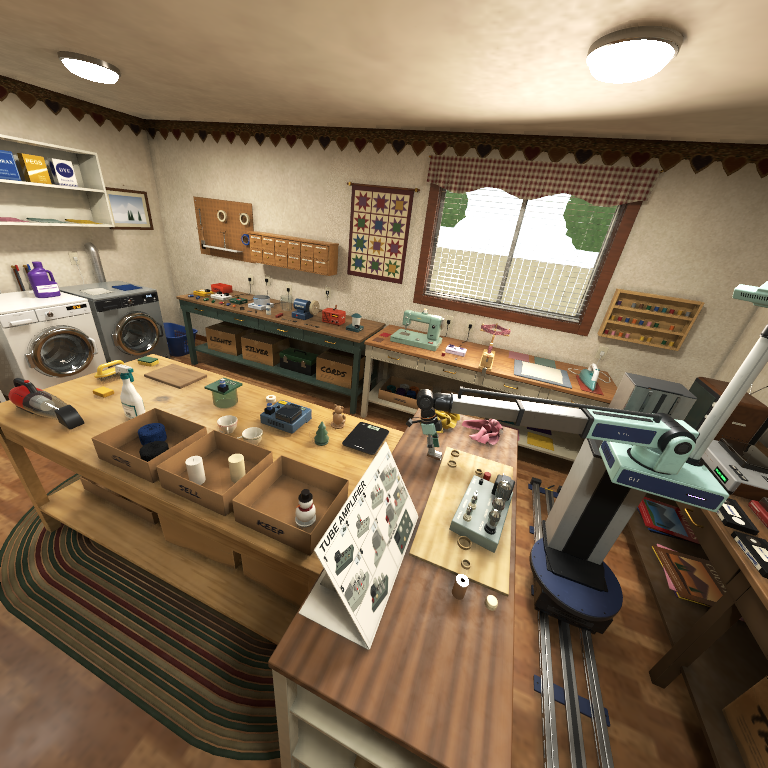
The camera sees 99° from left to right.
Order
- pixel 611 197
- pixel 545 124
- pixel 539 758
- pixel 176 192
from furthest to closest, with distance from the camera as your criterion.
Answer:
pixel 176 192, pixel 611 197, pixel 545 124, pixel 539 758

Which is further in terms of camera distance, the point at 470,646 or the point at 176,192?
the point at 176,192

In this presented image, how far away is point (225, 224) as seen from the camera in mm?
3626

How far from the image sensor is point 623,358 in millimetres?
2762

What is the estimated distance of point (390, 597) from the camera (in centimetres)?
86.6

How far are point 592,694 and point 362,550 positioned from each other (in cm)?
146.7

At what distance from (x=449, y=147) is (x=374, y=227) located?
0.87 meters

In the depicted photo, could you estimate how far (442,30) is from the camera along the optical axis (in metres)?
1.26

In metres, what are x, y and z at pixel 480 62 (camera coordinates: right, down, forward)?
(0.434, -1.445, 1.462)

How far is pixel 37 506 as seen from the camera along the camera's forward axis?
5.709 feet

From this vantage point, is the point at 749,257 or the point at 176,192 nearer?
the point at 749,257

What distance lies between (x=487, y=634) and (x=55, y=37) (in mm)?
3332

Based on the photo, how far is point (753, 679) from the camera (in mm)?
1388

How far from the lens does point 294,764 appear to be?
1.01m

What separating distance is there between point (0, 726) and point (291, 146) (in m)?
3.99

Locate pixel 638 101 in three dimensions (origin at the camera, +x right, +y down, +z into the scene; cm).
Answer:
(129.5, -143.8, 165.5)

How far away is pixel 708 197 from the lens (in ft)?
7.25

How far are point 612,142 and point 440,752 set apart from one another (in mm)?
3265

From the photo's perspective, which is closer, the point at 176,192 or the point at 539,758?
the point at 539,758

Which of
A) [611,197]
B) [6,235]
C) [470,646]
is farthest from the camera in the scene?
[6,235]

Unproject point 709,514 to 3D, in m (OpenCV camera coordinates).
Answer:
(1.402, 0.562, 1.401)

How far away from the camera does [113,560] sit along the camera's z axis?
1730mm

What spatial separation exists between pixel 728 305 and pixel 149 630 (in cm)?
407.5
